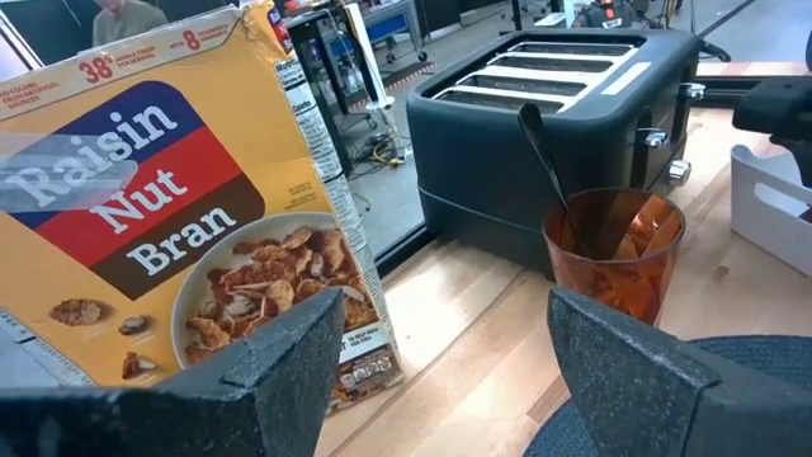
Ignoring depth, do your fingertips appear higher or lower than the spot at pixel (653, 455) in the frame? Higher.
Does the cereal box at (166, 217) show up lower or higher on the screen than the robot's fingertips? Higher.
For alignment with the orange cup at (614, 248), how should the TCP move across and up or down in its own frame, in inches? Right: 6.2 in; down: 2.8 in.
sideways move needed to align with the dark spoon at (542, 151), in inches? Right: 3.5 in.
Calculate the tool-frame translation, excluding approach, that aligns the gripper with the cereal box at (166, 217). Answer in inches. Left: 6.4 in; down: 0.9 in.
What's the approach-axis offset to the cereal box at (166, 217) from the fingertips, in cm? About 14.7 cm.
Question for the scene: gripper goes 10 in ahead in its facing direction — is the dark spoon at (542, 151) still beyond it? No.
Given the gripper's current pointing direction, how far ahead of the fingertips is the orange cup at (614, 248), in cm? About 21.5 cm.
